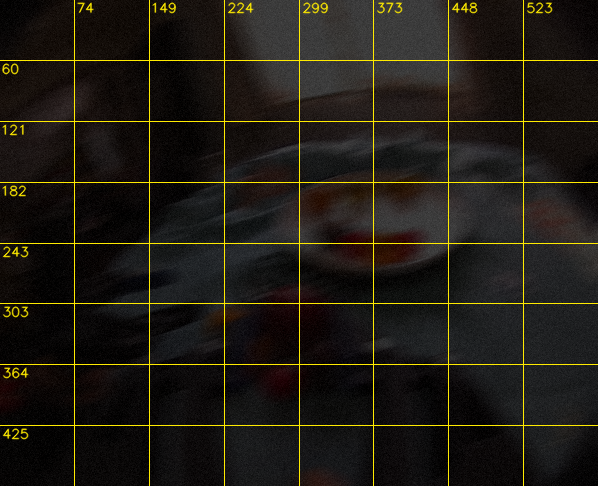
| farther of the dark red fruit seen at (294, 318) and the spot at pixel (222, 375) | The dark red fruit seen at (294, 318) |
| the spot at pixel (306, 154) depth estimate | 45.5 centimetres |
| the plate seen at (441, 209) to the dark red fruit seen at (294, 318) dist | 28.1 centimetres |
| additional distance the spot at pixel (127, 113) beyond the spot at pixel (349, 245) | 117.5 centimetres |
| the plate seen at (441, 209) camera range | 27.8 centimetres |
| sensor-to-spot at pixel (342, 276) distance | 23.9 centimetres |
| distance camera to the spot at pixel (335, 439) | 11.7 centimetres |
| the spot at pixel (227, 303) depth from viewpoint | 25.4 centimetres |
